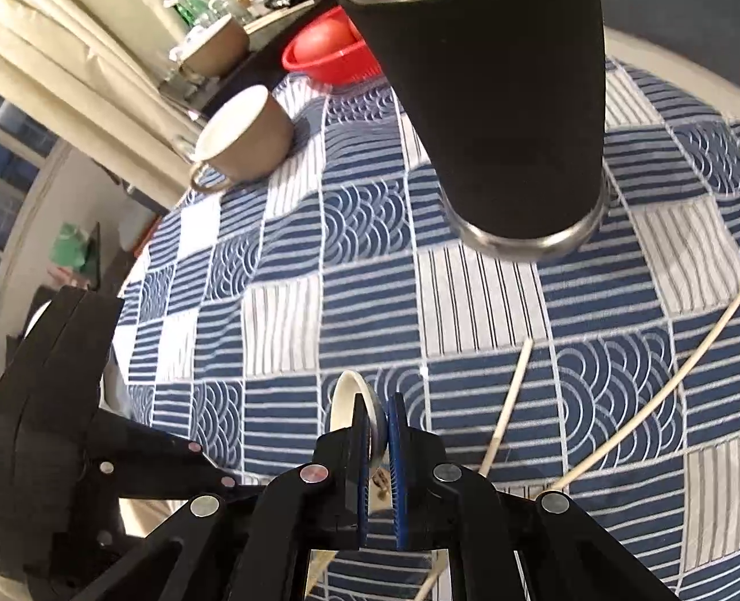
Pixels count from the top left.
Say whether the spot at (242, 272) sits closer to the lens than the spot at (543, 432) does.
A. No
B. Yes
A. No
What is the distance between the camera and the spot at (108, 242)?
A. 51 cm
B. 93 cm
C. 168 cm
C. 168 cm
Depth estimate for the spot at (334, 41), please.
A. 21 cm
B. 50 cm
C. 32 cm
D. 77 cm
C. 32 cm
